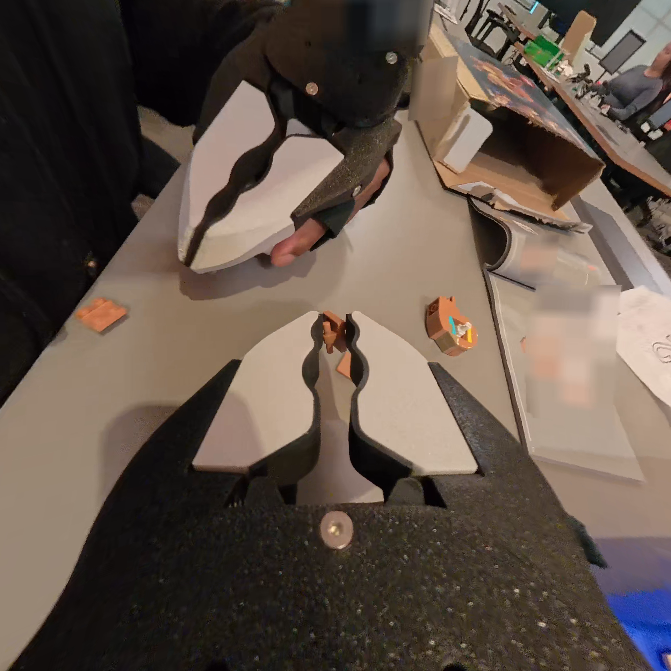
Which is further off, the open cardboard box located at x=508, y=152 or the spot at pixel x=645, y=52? the spot at pixel x=645, y=52
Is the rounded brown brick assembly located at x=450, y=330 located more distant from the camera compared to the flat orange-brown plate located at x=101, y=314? yes
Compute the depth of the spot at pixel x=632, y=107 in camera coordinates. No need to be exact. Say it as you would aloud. two hundred forty centimetres
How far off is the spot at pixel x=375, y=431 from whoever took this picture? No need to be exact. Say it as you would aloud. seven centimetres
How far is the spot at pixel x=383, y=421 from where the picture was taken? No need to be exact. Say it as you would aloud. seven centimetres
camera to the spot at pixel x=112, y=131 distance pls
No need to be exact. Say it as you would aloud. sixteen centimetres
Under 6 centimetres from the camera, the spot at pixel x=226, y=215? no
